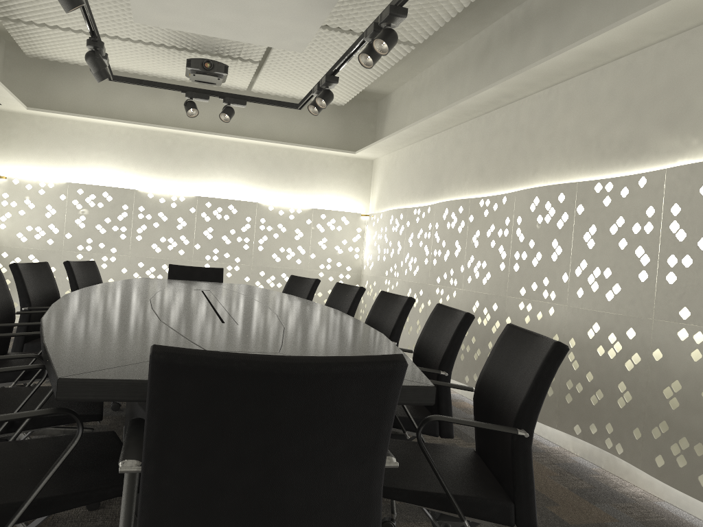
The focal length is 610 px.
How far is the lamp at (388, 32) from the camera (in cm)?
284.0
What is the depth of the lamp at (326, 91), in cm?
397.1
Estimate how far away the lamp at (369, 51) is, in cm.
305.4
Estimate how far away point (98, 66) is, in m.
3.772
